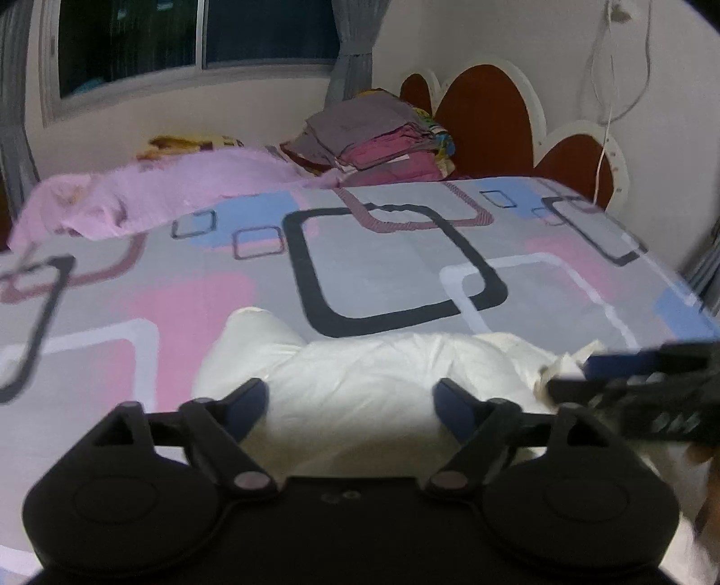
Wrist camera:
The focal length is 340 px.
If I'm looking through this camera, how far away is the spot at <299, 264> (inches)? 15.7 inches
Depth of the spot at <456, 306> from the viewer (inches)? 14.6 inches
the spot at <164, 238> further from lens than the spot at <179, 281>
Return a boolean. True
Estimate the distance from the camera to the spot at <339, 400>. In inches, please. 5.4 inches
